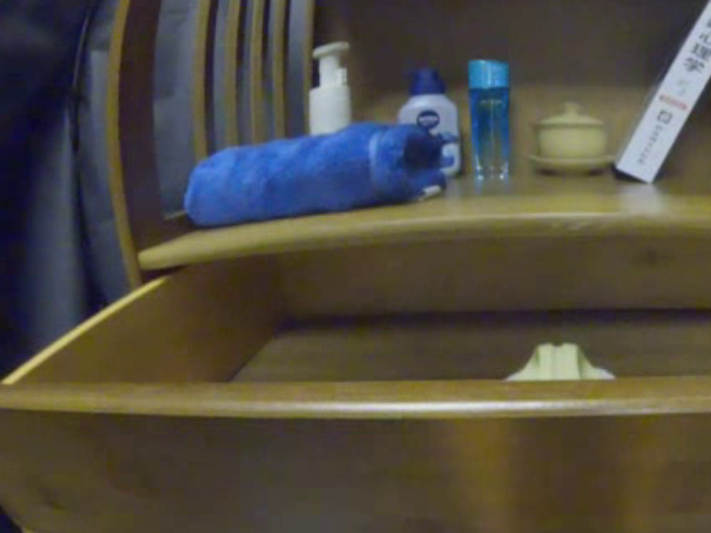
distance camera to the surface at column 263, row 268 ... 47 cm
distance camera to the surface at column 685, row 65 ... 37 cm
distance camera to the surface at column 572, row 147 ... 48 cm
distance camera to the surface at column 506, row 194 ... 38 cm
